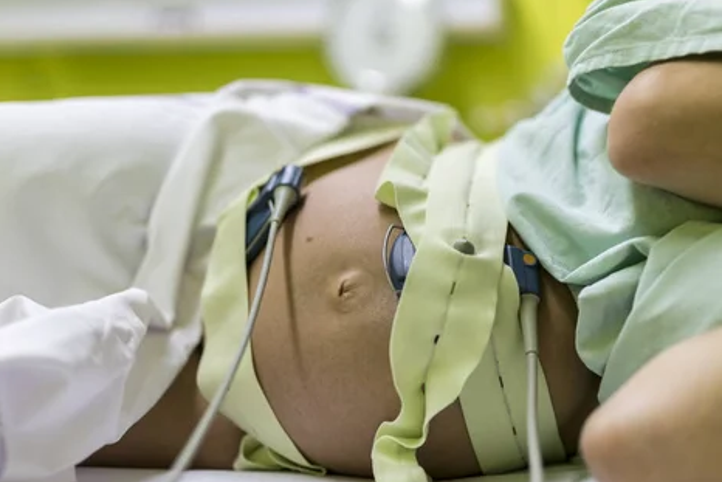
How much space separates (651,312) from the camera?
1.76 ft

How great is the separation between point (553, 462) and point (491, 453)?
0.05 meters

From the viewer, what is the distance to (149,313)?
2.22 feet

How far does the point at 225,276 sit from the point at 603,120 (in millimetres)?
295

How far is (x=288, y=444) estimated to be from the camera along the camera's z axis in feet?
2.14

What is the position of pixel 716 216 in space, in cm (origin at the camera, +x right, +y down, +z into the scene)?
(21, -1, 57)

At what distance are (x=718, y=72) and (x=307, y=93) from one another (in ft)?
1.47

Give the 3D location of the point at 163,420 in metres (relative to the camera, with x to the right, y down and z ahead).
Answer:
(-0.15, 0.13, 0.70)

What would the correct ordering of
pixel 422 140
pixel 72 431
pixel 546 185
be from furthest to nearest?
pixel 422 140 → pixel 546 185 → pixel 72 431

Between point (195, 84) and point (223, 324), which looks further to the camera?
point (195, 84)

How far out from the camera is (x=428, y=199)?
2.18ft

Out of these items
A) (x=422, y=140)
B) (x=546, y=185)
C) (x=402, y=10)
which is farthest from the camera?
(x=402, y=10)

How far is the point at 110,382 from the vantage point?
60 centimetres

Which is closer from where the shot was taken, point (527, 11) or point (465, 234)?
point (465, 234)

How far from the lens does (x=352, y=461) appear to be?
632mm

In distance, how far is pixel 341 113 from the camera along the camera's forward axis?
33.4 inches

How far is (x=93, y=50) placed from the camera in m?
2.03

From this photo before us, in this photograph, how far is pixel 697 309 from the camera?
52cm

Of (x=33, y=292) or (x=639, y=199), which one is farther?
(x=33, y=292)

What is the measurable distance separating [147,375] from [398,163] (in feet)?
0.80

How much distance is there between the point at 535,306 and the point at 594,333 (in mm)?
43

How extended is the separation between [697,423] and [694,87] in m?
0.19

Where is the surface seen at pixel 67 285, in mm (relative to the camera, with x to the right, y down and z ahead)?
(-222, 34, 723)
